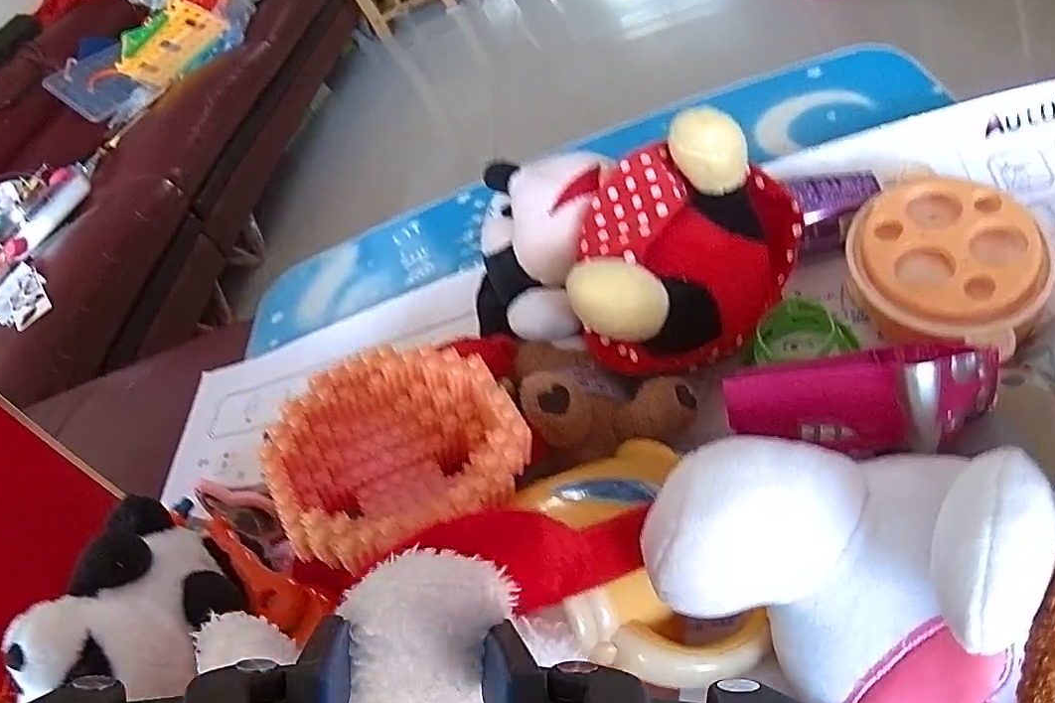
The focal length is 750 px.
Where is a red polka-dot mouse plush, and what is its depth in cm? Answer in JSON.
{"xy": [688, 233], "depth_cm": 30.8}
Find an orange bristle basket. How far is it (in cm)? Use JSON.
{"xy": [390, 444], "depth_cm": 28.9}
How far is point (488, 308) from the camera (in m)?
0.427
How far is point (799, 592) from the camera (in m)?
0.180
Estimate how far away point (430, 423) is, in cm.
28.7
